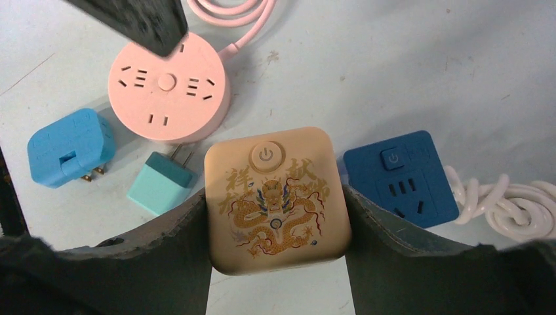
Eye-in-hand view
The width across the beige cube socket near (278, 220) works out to 5.4 centimetres.
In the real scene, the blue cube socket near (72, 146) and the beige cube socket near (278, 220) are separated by 21.7 centimetres, point to point.
